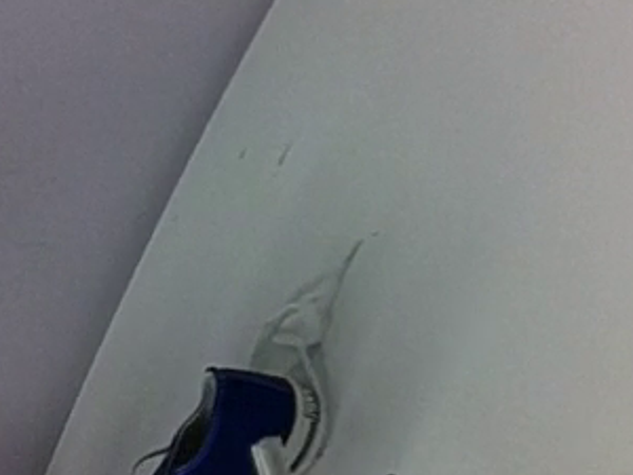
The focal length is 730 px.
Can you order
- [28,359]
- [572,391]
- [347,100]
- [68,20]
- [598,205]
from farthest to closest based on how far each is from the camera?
1. [28,359]
2. [68,20]
3. [347,100]
4. [598,205]
5. [572,391]

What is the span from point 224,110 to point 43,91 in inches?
7.07

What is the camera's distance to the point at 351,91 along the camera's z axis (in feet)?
1.880

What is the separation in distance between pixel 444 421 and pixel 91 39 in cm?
48.7

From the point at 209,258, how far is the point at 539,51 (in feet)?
1.065

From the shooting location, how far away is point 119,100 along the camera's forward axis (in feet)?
2.235

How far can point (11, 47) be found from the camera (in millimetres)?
612

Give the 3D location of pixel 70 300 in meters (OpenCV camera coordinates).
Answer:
(-0.244, 0.061, 0.692)

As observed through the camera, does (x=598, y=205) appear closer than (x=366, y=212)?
Yes

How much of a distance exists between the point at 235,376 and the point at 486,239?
0.167 m

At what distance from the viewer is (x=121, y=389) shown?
64.3cm

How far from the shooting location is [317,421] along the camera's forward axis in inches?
17.26

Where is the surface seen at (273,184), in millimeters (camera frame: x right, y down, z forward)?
(-35, -43, 596)

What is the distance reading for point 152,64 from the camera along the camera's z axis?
69.5cm

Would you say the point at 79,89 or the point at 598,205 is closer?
the point at 598,205

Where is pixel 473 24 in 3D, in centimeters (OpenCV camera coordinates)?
(11.2, -15.4, 50.1)

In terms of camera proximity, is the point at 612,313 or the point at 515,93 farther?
the point at 515,93

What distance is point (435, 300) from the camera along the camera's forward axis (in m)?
0.425

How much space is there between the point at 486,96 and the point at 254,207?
223 mm

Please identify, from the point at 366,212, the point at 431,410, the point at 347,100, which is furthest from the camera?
the point at 347,100

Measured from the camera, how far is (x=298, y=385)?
17.70 inches

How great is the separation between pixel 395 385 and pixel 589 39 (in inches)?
9.60

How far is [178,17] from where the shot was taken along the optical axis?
70.1 centimetres
